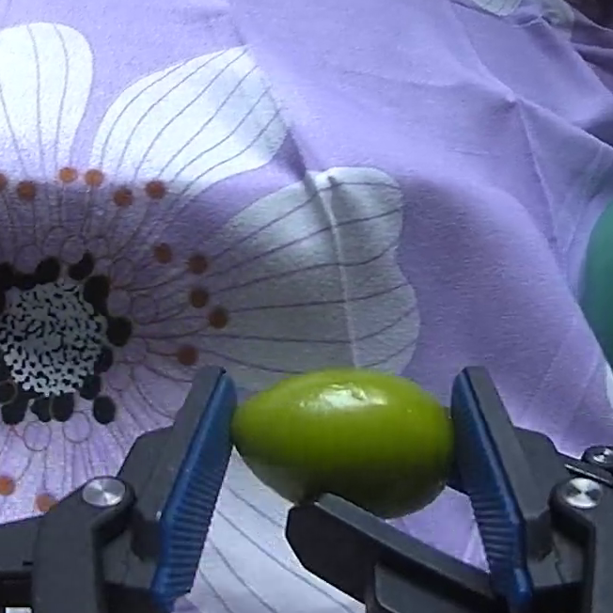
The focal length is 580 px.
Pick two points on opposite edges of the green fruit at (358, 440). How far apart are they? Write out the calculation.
Physical span ≈ 4.4 cm
Endpoints: (233, 419), (453, 456)
Apparent span = √((453 - 233)² + (456 - 419)²) = 223 px
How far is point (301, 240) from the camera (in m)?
0.176
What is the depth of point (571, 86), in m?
0.361
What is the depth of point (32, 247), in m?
0.138
